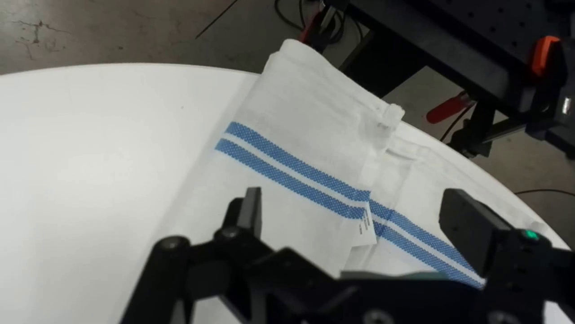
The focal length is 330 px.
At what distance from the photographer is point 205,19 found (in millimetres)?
1100

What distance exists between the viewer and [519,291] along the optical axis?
0.271ft

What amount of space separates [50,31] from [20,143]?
3.347 feet

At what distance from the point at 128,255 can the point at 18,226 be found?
0.073 m

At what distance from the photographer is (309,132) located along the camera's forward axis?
0.272 m

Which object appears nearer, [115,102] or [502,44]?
[115,102]

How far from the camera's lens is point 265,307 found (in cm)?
9.6

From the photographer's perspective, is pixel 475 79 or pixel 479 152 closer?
pixel 475 79

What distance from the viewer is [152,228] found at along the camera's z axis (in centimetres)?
23.6

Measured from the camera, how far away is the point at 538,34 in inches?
12.89

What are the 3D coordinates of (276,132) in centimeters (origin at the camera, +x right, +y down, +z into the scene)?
(-0.9, -2.3, 26.4)

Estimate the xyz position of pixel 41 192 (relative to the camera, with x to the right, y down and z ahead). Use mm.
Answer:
(-170, 21, 228)

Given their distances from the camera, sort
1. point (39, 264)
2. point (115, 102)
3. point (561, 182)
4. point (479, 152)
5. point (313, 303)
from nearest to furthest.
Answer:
point (313, 303) < point (39, 264) < point (115, 102) < point (479, 152) < point (561, 182)

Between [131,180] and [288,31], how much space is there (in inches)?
40.49

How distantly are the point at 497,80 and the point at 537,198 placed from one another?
1.298 metres

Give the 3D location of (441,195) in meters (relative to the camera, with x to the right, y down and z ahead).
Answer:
(0.134, 0.029, 0.287)

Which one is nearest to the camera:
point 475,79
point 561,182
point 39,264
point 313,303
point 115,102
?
point 313,303

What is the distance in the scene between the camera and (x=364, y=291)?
3.21 inches

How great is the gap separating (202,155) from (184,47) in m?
0.934

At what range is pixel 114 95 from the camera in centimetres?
24.9

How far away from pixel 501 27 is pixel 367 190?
8.40 inches

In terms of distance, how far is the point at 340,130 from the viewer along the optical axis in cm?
27.8

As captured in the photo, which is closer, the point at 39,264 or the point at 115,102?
the point at 39,264
